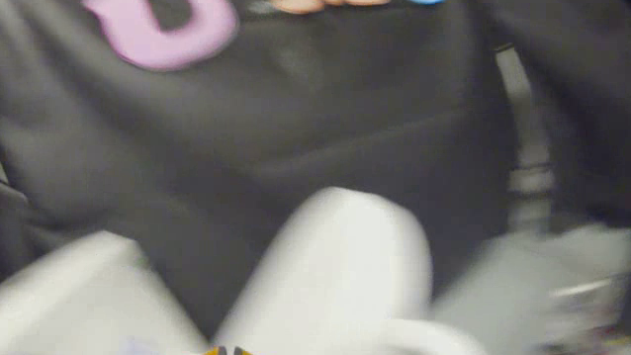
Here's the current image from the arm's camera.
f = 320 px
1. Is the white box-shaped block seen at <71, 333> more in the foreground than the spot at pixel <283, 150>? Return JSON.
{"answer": true}
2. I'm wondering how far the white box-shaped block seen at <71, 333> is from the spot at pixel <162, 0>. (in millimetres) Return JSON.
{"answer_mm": 764}
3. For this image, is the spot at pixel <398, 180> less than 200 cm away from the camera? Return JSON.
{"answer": true}
